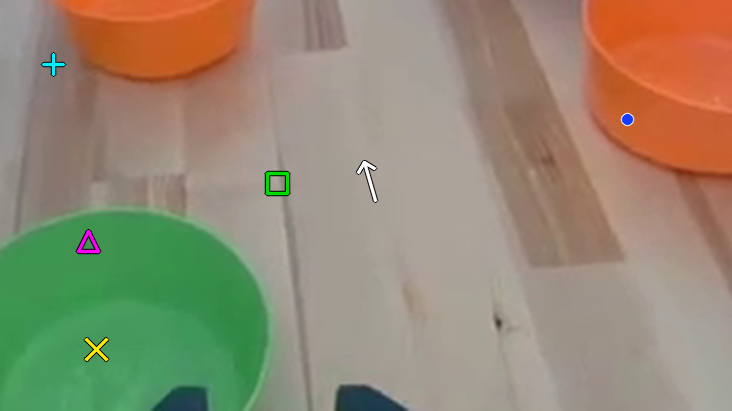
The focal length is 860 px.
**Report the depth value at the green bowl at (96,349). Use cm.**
32.3

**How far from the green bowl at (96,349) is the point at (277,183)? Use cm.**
11.6

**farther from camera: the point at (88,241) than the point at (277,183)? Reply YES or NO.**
NO

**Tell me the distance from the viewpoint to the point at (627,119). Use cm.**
39.6

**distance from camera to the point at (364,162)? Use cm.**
40.3

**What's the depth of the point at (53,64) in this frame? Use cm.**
44.7

